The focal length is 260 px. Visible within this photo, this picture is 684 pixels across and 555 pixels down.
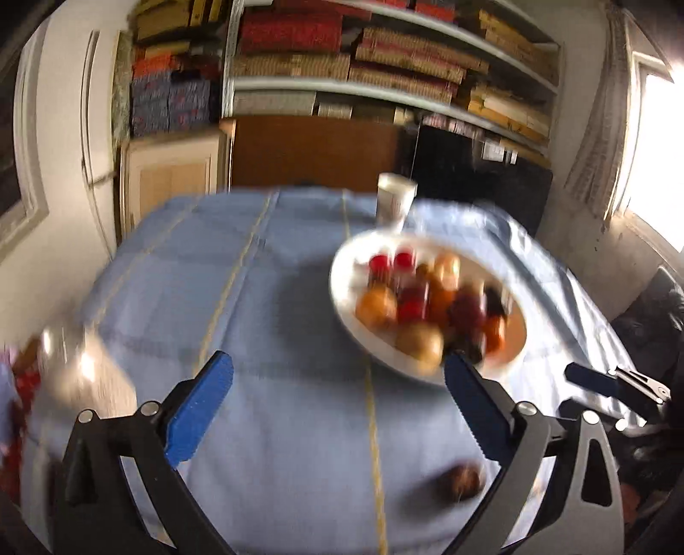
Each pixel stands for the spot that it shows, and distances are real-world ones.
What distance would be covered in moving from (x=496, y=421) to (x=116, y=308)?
1.181 feet

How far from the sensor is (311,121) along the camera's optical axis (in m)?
1.041

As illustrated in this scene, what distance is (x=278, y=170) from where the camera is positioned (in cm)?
114.5

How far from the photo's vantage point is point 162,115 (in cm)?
93.8

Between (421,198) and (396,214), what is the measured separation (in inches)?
34.33

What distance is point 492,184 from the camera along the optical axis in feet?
3.826

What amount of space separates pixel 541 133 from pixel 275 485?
1.881 metres

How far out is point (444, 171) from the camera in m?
1.127

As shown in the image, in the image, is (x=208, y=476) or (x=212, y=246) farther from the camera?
(x=212, y=246)

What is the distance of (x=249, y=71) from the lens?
852 millimetres

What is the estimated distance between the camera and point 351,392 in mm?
217

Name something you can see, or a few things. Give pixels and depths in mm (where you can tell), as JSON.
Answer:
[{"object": "can", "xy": [64, 366]}, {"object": "paper cup", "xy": [395, 203], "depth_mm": 436}, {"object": "white bowl", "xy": [342, 299], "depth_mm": 265}]

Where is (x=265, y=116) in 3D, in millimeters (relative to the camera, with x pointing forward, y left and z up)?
(1006, 334, 760)

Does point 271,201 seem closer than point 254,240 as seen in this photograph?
No

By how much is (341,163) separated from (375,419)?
1179 millimetres

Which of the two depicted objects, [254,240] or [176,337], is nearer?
[176,337]

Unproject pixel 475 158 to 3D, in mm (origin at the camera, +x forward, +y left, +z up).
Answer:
(1084, -686, 619)

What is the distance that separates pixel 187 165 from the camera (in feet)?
3.270
